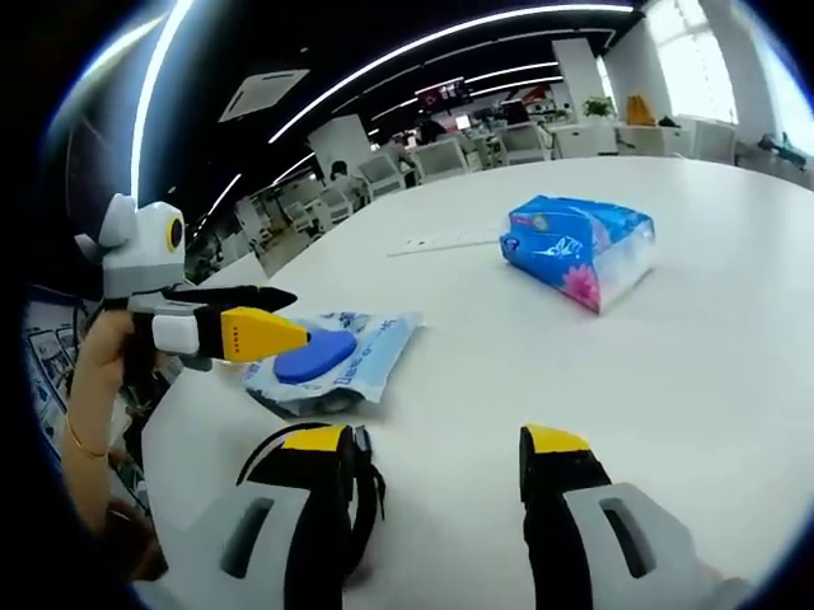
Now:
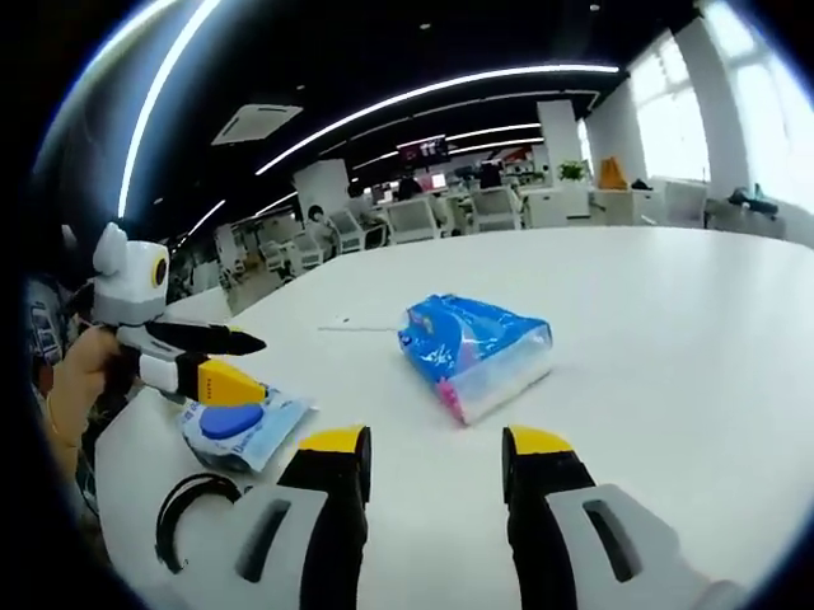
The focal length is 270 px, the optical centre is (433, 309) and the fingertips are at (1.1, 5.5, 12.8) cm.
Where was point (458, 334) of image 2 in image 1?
[586, 222]
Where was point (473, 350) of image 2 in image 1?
[605, 235]
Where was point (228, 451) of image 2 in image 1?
[328, 388]
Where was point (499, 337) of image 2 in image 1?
[622, 225]
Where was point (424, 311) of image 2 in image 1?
[532, 211]
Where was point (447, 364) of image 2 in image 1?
[572, 255]
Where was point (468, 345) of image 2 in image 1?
[600, 230]
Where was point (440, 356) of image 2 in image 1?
[563, 249]
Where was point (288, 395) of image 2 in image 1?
[384, 316]
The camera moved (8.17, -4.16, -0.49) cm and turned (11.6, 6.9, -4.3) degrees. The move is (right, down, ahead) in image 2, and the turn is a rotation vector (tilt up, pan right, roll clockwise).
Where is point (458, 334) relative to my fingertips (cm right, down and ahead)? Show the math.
In image 1: (586, 222)
Lens distortion: too large to triangulate
Depth: about 21.2 cm
Right of the camera = (x - centre x) * depth / focal length = (458 - 433) * 21.2 / 270 = 2.0 cm
Down from the camera = (y - centre y) * depth / focal length = (334 - 309) * 21.2 / 270 = 2.0 cm
Offset = (right, down, depth) - fingertips = (2.0, 2.0, 21.2) - (1.1, 5.5, 12.8) = (0.9, -3.5, 8.4) cm
If I closed now, would that point be between the fingertips? no
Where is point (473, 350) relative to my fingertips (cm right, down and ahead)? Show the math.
In image 1: (605, 235)
Lens distortion: too large to triangulate
Depth: about 19.8 cm
Right of the camera = (x - centre x) * depth / focal length = (473 - 433) * 19.8 / 270 = 2.9 cm
Down from the camera = (y - centre y) * depth / focal length = (350 - 309) * 19.8 / 270 = 3.0 cm
Offset = (right, down, depth) - fingertips = (2.9, 3.0, 19.8) - (1.1, 5.5, 12.8) = (1.8, -2.5, 7.0) cm
If I closed now, would that point be between the fingertips? no
